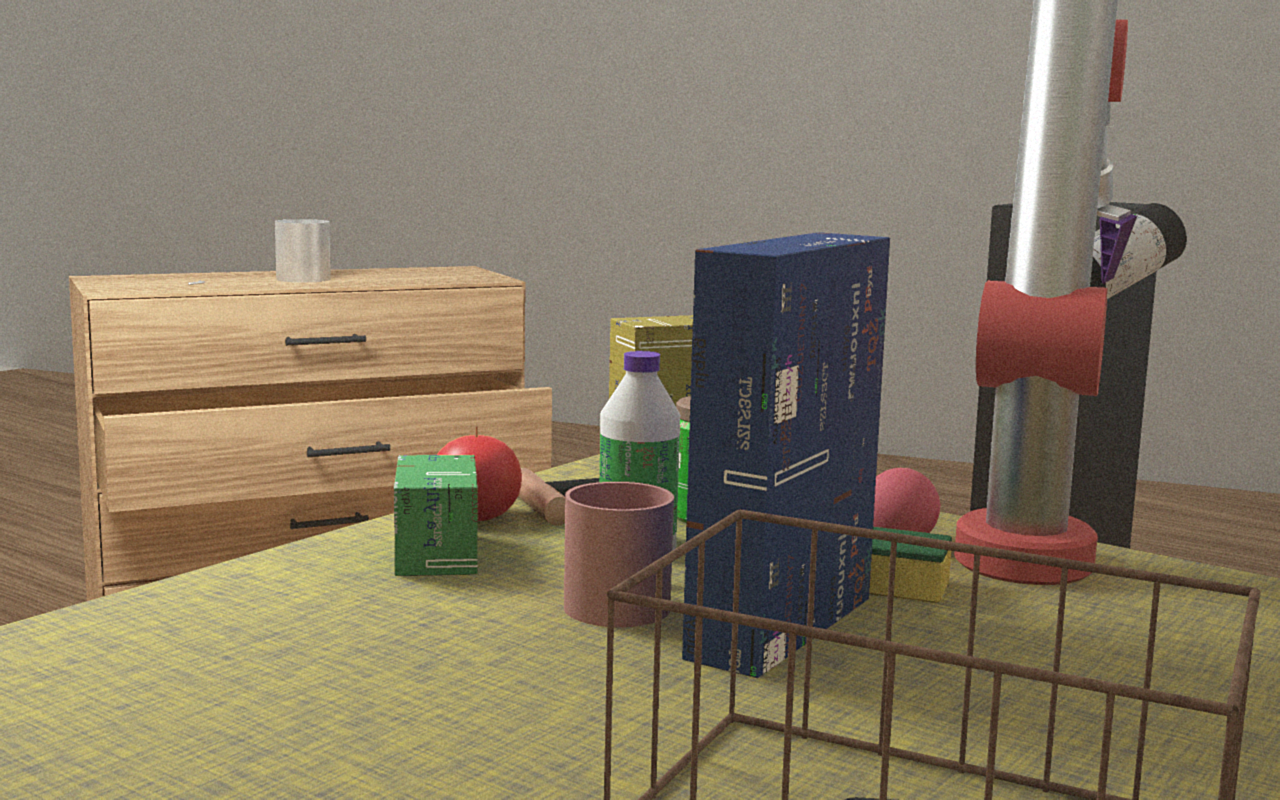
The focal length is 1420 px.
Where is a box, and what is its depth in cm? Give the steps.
Position in the image: (435, 515)
Edges: (394, 515), (476, 515)
Size in pixels = 476 - 394 = 82 px
Physical size: about 6.4 cm
Depth = focal length * physical size / size in pixels = 1420 * 6.4 / 82 = 110.8 cm
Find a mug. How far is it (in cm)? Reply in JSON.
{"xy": [615, 549], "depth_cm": 101.5}
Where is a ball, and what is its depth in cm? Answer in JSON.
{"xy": [905, 501], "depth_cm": 120.9}
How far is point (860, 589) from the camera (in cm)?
107.9
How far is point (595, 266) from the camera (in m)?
4.73
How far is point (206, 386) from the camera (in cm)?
222.0
